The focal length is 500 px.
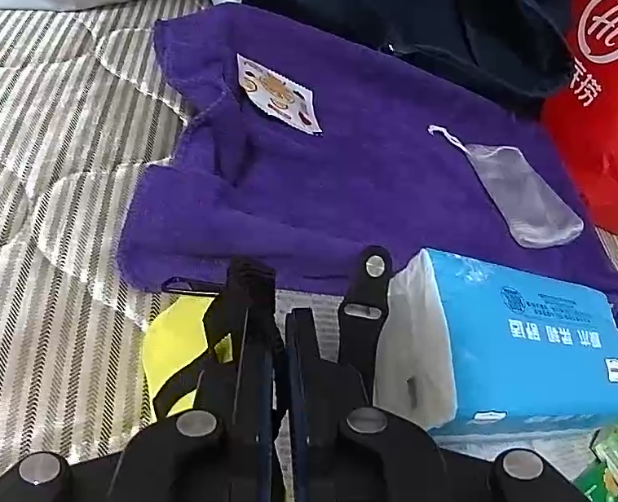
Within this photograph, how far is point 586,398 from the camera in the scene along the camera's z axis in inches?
8.89

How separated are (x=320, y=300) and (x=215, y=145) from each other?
0.320 feet

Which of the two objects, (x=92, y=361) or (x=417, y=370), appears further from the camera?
(x=417, y=370)

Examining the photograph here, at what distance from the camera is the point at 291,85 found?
0.353m

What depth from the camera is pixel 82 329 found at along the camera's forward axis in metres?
0.202

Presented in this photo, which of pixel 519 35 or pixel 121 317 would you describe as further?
pixel 519 35

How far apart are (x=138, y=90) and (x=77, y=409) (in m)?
0.208

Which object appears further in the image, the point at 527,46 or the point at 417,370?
the point at 527,46

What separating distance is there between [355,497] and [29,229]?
0.210m

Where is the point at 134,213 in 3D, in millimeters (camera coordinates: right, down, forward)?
(-76, -16, 209)

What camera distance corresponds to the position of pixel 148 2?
0.362 m

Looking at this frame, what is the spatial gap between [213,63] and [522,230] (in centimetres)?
25.9

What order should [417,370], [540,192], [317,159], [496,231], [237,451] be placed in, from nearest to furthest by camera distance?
[237,451], [417,370], [317,159], [496,231], [540,192]

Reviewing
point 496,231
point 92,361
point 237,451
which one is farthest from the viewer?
point 496,231

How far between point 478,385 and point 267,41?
0.914ft

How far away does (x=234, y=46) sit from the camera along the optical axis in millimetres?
331

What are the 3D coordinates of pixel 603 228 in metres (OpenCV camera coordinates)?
(0.316, -0.016, 0.470)

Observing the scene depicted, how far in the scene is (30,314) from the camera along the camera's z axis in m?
0.194

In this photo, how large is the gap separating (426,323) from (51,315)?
0.169m

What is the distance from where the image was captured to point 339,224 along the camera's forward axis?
0.964 ft

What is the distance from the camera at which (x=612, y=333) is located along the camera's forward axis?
0.865ft

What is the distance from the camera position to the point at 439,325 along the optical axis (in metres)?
0.218

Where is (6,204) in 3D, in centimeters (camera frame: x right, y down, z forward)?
(-15.0, -2.0, 21.6)
